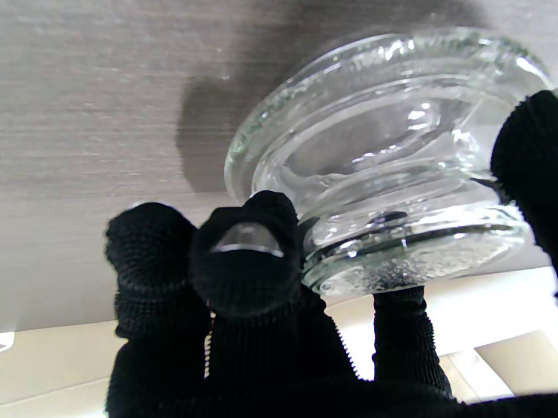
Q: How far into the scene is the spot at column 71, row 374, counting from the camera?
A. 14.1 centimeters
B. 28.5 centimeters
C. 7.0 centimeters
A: B. 28.5 centimeters
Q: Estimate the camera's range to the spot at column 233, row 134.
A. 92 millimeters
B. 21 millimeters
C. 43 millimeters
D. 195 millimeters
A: A. 92 millimeters
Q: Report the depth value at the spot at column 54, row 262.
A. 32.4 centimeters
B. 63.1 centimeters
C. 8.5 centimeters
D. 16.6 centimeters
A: D. 16.6 centimeters
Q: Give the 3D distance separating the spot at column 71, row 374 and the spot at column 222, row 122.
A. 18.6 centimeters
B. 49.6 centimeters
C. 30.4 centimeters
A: C. 30.4 centimeters
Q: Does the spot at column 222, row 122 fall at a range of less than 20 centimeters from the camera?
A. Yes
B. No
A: A. Yes
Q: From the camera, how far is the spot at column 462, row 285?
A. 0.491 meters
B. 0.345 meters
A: B. 0.345 meters
